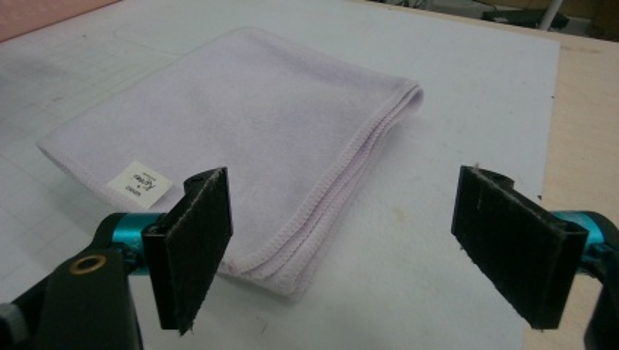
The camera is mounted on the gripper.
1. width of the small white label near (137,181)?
I'd estimate 1.8 cm.
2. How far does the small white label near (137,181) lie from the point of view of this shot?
Close to 16.1 cm.
